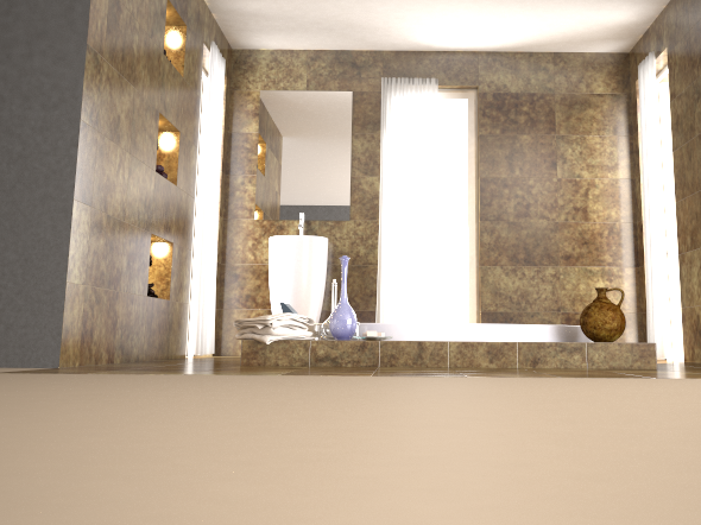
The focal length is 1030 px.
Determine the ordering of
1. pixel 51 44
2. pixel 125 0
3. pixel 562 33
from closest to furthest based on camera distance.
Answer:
pixel 51 44, pixel 125 0, pixel 562 33

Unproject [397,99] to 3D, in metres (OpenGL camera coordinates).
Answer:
(0.39, 1.35, -8.42)

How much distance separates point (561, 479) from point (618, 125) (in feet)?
25.4

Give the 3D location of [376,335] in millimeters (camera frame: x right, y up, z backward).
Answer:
(126, -341, -5085)

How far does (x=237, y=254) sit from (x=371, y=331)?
3479 millimetres

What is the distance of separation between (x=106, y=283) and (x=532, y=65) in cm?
455

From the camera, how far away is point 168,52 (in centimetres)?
670

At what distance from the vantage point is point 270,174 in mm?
8420

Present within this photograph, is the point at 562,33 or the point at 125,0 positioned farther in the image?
the point at 562,33

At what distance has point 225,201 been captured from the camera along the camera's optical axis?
27.7 feet

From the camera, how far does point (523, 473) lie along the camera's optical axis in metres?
1.01

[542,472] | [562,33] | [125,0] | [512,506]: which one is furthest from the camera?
[562,33]

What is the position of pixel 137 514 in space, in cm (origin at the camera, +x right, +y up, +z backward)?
(-15, -17, -77)

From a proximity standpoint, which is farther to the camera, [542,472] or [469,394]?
[469,394]

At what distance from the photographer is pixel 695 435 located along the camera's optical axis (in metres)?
1.42

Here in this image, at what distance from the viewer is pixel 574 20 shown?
7527 millimetres

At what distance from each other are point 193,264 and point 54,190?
362 cm

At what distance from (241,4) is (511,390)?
206 inches

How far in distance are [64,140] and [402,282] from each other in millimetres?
4080

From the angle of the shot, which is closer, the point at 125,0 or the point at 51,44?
the point at 51,44

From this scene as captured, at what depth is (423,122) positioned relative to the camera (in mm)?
8378

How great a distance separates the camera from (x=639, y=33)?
782 cm

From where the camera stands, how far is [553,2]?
7.12 m
